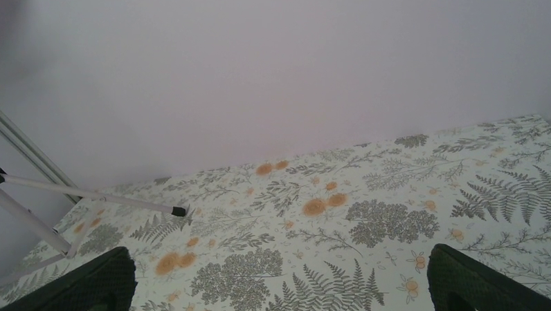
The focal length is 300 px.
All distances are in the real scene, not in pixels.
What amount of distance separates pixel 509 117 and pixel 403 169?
0.205m

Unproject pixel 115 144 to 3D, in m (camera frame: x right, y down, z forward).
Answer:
(-0.405, -0.029, 0.751)

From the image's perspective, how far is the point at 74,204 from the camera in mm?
902

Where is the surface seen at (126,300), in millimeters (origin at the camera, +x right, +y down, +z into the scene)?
(-46, 45, 91)

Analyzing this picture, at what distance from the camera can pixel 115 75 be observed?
0.620 m

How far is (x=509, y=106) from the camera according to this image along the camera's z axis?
49.3 centimetres

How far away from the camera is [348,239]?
0.430m

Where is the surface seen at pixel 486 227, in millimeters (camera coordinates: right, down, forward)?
(267, 91, 369)

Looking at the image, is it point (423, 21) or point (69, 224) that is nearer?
point (423, 21)

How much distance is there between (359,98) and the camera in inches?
21.26

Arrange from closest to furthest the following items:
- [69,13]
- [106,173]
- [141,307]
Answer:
[141,307] → [69,13] → [106,173]

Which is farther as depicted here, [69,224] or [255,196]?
[69,224]

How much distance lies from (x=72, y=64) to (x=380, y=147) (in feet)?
2.158

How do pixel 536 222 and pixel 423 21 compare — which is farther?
pixel 423 21

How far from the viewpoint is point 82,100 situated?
68.4cm

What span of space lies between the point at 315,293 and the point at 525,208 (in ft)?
0.944

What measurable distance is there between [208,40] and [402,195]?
1.382 feet

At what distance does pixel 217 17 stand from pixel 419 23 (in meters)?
0.324

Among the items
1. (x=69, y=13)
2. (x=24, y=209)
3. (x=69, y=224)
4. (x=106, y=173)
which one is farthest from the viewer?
(x=106, y=173)

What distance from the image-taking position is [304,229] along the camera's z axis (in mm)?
476

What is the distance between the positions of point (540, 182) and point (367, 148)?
0.263 m

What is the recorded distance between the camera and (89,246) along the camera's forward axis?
660 mm

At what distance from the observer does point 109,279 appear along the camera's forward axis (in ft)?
0.270
